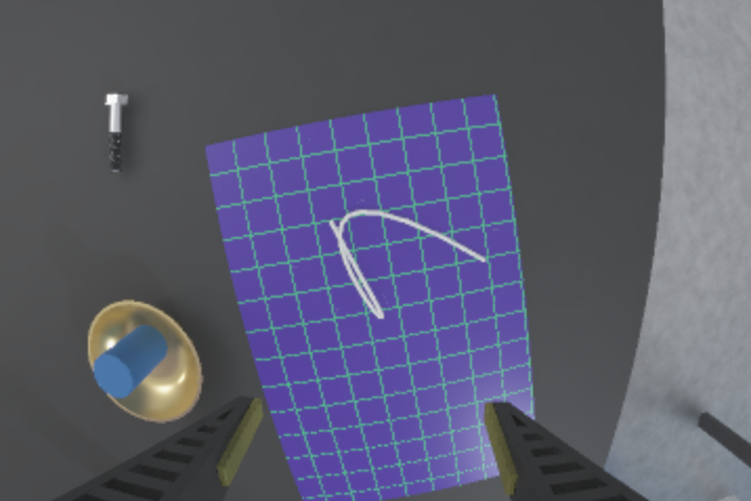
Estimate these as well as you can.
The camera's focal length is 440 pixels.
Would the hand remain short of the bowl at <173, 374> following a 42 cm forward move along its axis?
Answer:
No.
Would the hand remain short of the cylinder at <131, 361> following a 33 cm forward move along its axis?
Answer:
No.
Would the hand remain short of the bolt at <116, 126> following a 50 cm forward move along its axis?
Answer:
No.
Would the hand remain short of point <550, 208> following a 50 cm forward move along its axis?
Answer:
No.
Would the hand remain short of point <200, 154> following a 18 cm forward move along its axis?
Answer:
Yes.
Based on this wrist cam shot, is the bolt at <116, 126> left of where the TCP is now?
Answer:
Yes.
